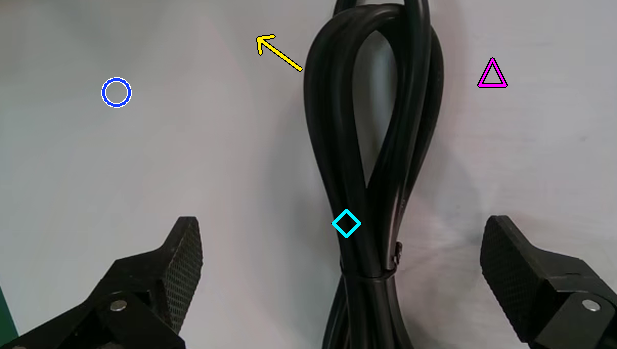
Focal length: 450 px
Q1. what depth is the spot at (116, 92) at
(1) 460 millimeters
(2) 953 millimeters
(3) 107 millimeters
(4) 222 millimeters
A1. 4

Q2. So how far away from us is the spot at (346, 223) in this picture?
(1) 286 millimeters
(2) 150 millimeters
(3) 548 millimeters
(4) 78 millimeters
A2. 2

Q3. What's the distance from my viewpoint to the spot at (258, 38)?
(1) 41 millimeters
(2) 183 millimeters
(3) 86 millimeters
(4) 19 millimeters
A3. 2

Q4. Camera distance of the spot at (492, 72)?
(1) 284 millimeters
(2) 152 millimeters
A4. 2

